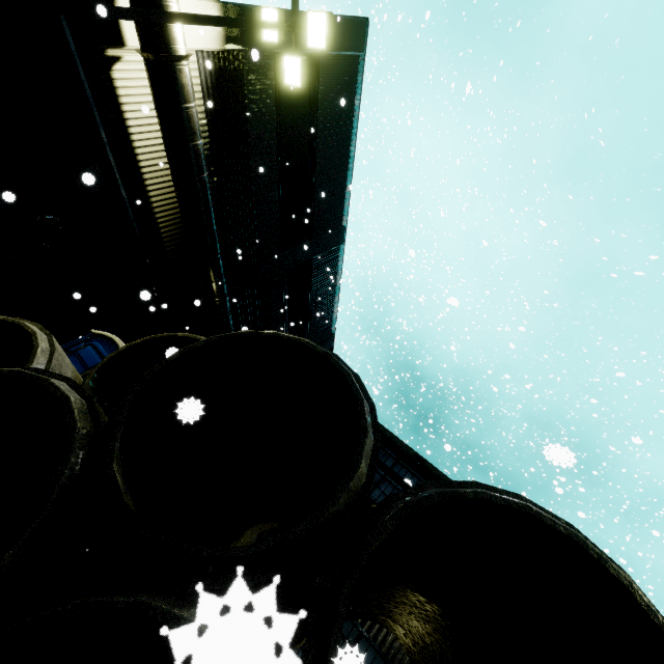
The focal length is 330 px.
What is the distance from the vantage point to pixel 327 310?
2095 cm

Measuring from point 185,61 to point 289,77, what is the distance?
2898 mm

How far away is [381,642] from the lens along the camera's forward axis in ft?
22.9

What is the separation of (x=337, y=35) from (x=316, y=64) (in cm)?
114

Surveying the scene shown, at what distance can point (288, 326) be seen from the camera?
1892cm

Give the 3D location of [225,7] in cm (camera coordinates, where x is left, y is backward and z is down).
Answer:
(280, -875, -854)

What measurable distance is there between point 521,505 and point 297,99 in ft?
45.8

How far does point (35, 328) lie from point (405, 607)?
20.3 ft

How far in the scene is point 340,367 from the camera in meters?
2.91

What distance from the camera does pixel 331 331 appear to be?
22.8 m

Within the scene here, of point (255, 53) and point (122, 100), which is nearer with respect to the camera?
point (255, 53)

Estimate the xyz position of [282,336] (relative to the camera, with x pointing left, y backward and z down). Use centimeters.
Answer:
(47, -314, 4)

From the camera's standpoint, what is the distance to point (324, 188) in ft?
49.9

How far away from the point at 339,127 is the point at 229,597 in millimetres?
16325

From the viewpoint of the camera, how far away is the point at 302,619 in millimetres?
3520

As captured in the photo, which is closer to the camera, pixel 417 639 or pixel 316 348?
pixel 316 348

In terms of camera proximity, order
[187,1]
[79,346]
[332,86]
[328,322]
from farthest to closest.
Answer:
[328,322] > [332,86] > [187,1] > [79,346]

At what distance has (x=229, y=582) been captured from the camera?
1.85m

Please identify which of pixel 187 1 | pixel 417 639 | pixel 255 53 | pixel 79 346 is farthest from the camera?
pixel 187 1

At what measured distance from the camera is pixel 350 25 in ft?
38.4

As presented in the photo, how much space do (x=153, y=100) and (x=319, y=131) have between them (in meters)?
6.91

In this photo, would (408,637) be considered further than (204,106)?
No

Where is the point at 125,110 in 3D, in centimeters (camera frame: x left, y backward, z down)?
(527, -846, -565)
